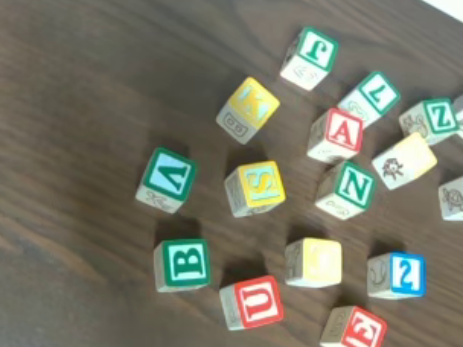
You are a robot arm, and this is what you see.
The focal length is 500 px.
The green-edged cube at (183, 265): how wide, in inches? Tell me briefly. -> The real width of the green-edged cube at (183, 265) is roughly 1.4 in.
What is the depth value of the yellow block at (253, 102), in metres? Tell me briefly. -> The camera is separated from the yellow block at (253, 102) by 0.355 m.
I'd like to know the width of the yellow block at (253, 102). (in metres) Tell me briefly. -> For the yellow block at (253, 102), the width is 0.029 m.
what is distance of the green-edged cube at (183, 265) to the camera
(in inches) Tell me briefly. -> The green-edged cube at (183, 265) is at a depth of 12.5 in.
